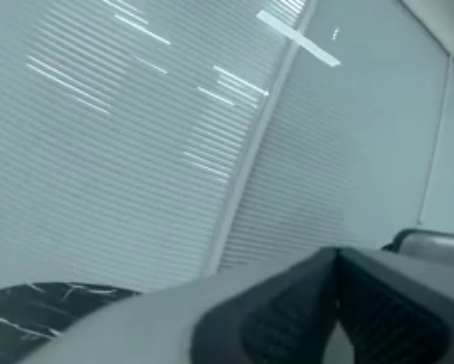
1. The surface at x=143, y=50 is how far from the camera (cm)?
75.9 cm
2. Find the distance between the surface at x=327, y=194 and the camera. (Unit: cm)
98.8 cm
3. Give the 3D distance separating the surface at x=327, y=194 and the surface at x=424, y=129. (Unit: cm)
70.9 cm
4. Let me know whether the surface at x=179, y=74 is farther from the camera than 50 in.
nope
